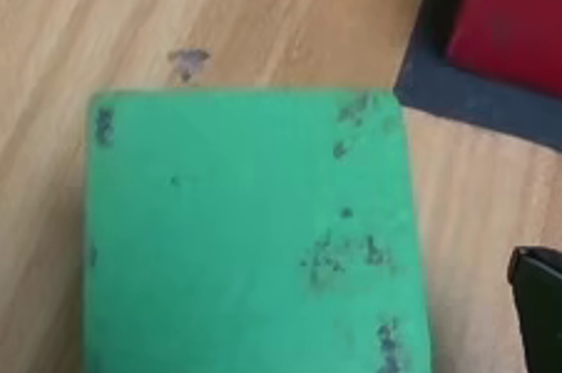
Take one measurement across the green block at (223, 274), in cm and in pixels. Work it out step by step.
Actual size ≈ 3.8 cm
Endpoints: (86, 277), (422, 271)
Apparent size = √((422 - 86)² + (277 - 271)²) = 336 px
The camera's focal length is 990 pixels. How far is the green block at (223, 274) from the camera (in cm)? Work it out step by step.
Depth = focal length × actual size / apparent size = 990 × 3.8 / 336 = 11.2 cm
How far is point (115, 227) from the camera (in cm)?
11.5
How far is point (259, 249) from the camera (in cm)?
11.4
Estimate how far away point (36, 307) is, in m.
0.153
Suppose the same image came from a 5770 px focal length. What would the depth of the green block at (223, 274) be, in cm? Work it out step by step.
Depth = focal length × actual size / apparent size = 5770 × 3.8 / 336 = 65.3 cm
